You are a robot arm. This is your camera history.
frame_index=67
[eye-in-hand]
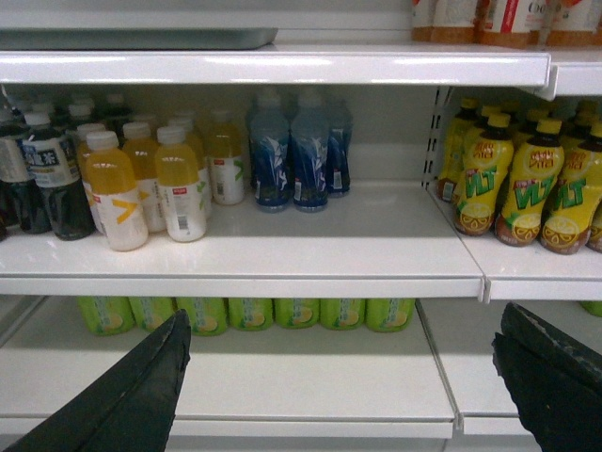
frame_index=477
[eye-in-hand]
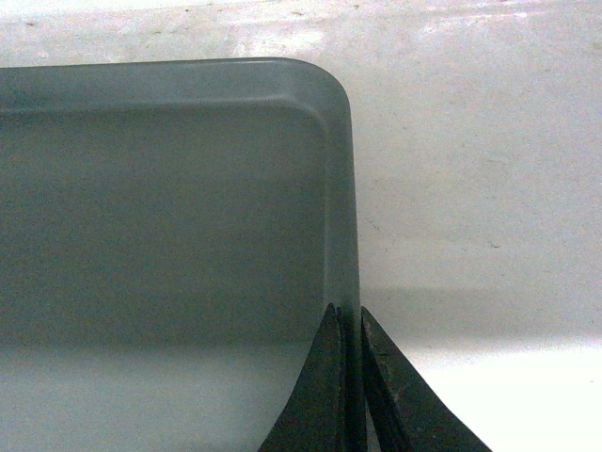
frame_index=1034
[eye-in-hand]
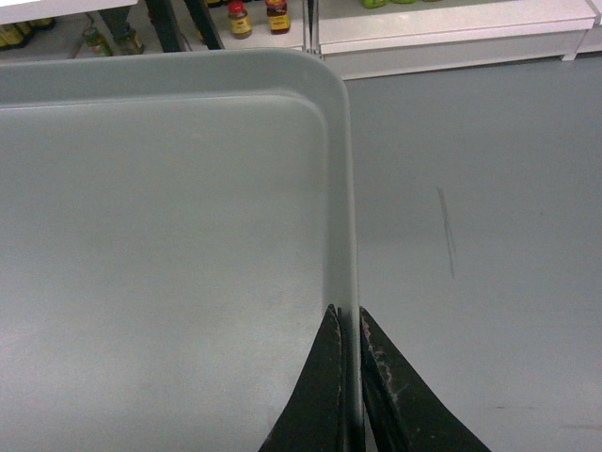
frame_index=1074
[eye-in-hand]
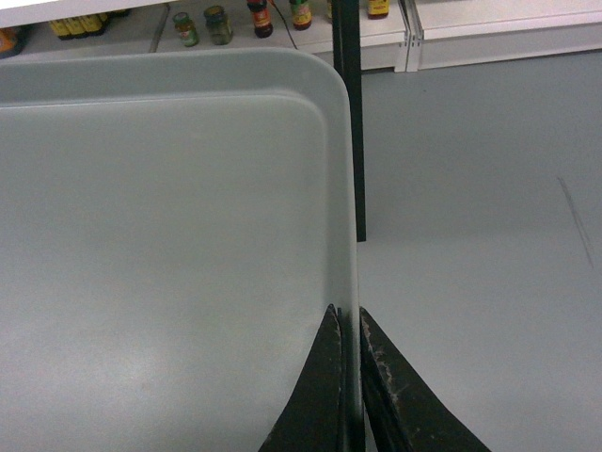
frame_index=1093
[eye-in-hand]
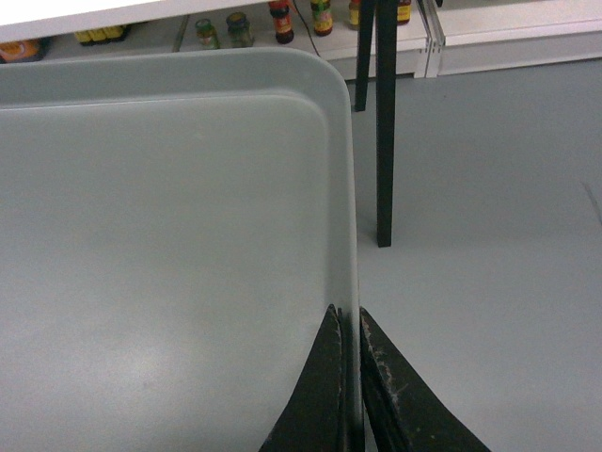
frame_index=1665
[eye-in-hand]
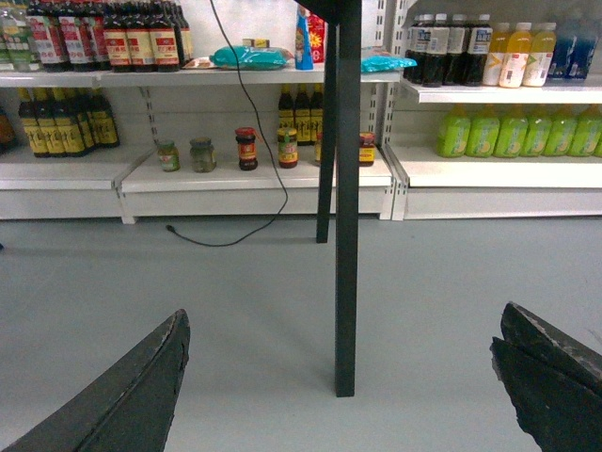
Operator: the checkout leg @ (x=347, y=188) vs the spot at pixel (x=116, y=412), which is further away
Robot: checkout leg @ (x=347, y=188)
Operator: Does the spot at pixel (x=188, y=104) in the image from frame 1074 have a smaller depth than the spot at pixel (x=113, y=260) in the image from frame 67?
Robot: Yes
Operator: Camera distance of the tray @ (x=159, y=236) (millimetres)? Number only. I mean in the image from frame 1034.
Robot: 124
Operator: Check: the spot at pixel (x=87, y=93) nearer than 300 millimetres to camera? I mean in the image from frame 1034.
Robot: Yes
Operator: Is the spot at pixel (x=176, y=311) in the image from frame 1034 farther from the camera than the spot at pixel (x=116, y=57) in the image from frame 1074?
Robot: No
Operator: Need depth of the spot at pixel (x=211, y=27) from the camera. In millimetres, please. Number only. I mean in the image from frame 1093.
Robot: 1310
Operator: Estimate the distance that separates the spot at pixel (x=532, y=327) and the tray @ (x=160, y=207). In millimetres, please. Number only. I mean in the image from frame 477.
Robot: 126
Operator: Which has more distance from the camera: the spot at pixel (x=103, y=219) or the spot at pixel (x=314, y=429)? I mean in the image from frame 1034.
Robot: spot at pixel (x=103, y=219)
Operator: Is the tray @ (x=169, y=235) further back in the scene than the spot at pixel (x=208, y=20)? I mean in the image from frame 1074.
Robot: No
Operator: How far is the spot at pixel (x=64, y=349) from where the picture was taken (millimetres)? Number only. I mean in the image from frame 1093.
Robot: 105
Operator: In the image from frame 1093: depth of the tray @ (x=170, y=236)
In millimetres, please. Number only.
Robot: 124
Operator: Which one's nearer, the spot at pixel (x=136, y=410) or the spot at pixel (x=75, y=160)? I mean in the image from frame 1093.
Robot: spot at pixel (x=136, y=410)
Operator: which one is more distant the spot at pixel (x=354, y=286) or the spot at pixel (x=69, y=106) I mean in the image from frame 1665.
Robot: spot at pixel (x=69, y=106)
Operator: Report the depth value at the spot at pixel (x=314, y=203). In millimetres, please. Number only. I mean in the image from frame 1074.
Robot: 128
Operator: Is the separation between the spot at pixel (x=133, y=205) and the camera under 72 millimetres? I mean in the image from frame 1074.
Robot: No
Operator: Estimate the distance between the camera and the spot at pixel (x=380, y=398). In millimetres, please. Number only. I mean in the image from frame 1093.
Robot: 70
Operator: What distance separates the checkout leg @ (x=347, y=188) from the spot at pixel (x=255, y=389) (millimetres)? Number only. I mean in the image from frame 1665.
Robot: 448
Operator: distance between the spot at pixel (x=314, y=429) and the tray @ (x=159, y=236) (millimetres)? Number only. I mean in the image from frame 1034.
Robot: 86
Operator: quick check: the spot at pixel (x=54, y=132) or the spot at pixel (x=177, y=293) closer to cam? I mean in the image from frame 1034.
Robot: spot at pixel (x=177, y=293)
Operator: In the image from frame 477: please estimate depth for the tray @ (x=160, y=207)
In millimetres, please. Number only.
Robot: 135
